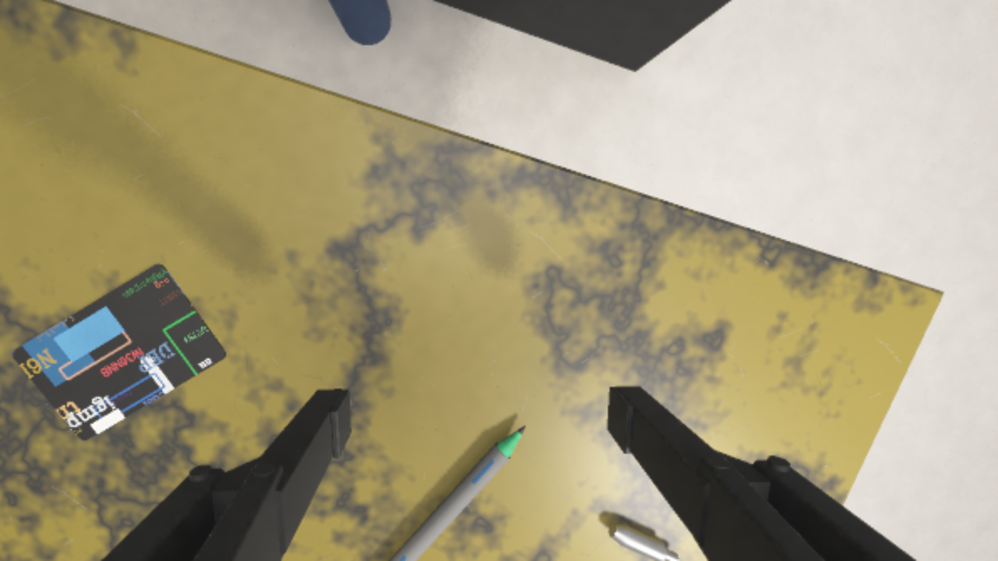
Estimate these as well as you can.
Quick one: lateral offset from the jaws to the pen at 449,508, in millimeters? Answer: 12 mm to the left
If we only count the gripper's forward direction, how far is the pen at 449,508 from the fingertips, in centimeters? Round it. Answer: 4 cm
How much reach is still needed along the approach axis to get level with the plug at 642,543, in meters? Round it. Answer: 0.05 m
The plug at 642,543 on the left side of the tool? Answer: no
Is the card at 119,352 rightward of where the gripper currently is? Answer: no
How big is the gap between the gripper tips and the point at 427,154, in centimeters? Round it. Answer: 12 cm
